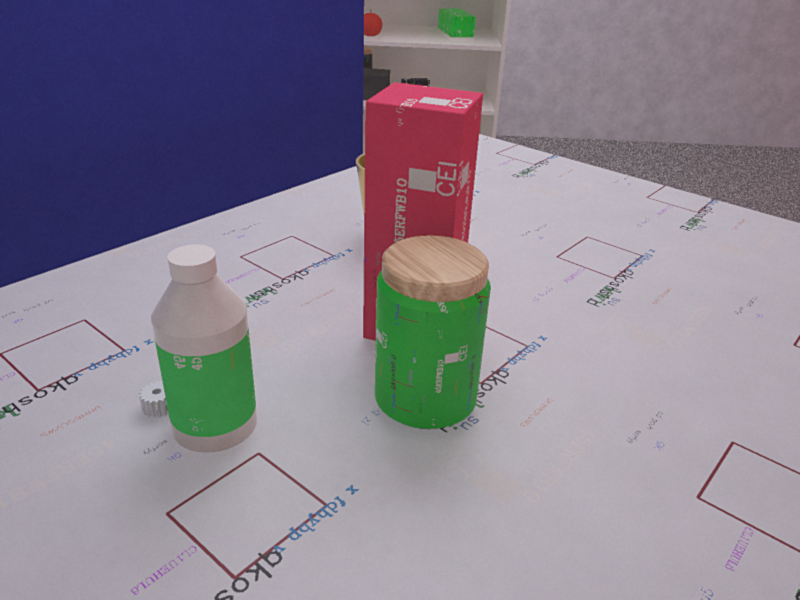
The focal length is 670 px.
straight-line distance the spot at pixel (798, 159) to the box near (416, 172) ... 314.9 centimeters
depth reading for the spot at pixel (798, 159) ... 303.7 centimeters
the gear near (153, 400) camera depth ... 50.5 centimeters
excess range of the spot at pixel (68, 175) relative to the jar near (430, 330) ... 47.7 centimeters
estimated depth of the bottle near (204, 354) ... 43.8 centimeters
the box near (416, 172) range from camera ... 51.6 centimeters
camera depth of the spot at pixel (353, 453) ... 48.7 centimeters
